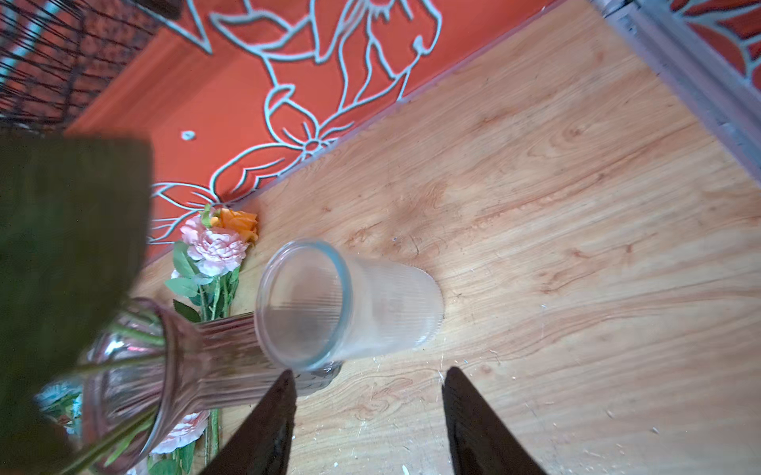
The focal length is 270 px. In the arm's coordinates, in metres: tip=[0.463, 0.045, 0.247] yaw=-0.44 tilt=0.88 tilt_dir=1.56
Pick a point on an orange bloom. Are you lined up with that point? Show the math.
Orange bloom: pixel (239, 221)
Where the gripper would land if lowered vertically: (463, 340)
Offset right in the picture ~ -0.316 m
Offset up in the picture ~ 0.161 m
Picture right, in the arm's axes = (cos(yaw), sin(yaw)) = (cos(-0.44), sin(-0.44)) = (0.905, -0.426)
Picture up, in the arm's axes = (-sin(yaw), cos(yaw)) = (0.426, 0.905)
Move = offset right * picture right + offset up * picture up = -0.316 * (0.905, -0.426) + 0.161 * (0.426, 0.905) = (-0.217, 0.280) m
New position = tip + move = (0.463, 0.045) + (-0.217, 0.280) = (0.246, 0.325) m
Length of the move = sqrt((-0.217)**2 + 0.280**2) = 0.354 m
Lined up (within 0.02 m)? 0.354 >= 0.02, so no
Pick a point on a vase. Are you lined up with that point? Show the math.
Vase: pixel (180, 368)
Where the gripper would land if lowered vertically: (463, 340)
Offset right in the picture ~ -0.145 m
Offset up in the picture ~ -0.007 m
Picture right, in the arm's axes = (cos(yaw), sin(yaw)) = (cos(-0.44), sin(-0.44)) = (0.905, -0.426)
Picture up, in the arm's axes = (-sin(yaw), cos(yaw)) = (0.426, 0.905)
Move = offset right * picture right + offset up * picture up = -0.145 * (0.905, -0.426) + (-0.007) * (0.426, 0.905) = (-0.134, 0.055) m
New position = tip + move = (0.463, 0.045) + (-0.134, 0.055) = (0.329, 0.100) m
Length of the move = sqrt((-0.134)**2 + 0.055**2) = 0.145 m
Lined up (within 0.02 m)? 0.145 >= 0.02, so no
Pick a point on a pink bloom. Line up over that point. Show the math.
Pink bloom: pixel (191, 426)
Where the gripper would land if lowered vertically: (463, 340)
Offset right in the picture ~ -0.360 m
Offset up in the picture ~ -0.108 m
Picture right, in the arm's axes = (cos(yaw), sin(yaw)) = (cos(-0.44), sin(-0.44)) = (0.905, -0.426)
Picture up, in the arm's axes = (-sin(yaw), cos(yaw)) = (0.426, 0.905)
Move = offset right * picture right + offset up * picture up = -0.360 * (0.905, -0.426) + (-0.108) * (0.426, 0.905) = (-0.372, 0.056) m
New position = tip + move = (0.463, 0.045) + (-0.372, 0.056) = (0.091, 0.101) m
Length of the move = sqrt((-0.372)**2 + 0.056**2) = 0.376 m
Lined up before moving (within 0.02 m)? 0.376 >= 0.02, so no
